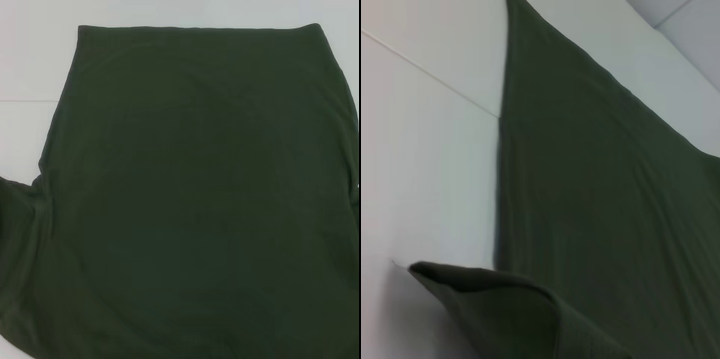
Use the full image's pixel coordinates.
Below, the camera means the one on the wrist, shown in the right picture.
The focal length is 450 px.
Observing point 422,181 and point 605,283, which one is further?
point 605,283

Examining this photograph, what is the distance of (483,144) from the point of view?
0.38m

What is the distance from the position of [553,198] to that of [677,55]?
0.79m

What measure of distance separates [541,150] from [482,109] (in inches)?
2.80

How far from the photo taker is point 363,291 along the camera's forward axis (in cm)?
24.0

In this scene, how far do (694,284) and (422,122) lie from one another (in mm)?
367

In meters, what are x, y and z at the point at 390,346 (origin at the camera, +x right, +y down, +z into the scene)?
(-0.078, 0.087, 0.237)

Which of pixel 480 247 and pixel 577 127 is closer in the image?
pixel 480 247

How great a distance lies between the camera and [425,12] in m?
0.41

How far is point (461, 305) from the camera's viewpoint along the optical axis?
0.879 ft

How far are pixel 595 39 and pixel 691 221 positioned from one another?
310 mm

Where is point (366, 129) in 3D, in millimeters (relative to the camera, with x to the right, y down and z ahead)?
(-113, -32, 296)

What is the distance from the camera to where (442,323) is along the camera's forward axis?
265mm

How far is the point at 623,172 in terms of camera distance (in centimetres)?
54.4

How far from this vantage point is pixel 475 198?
0.34 metres

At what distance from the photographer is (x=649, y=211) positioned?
1.777ft

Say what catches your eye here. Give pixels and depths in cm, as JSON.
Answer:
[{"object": "shirt", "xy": [620, 210], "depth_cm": 49.1}]

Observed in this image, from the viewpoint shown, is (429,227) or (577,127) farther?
(577,127)
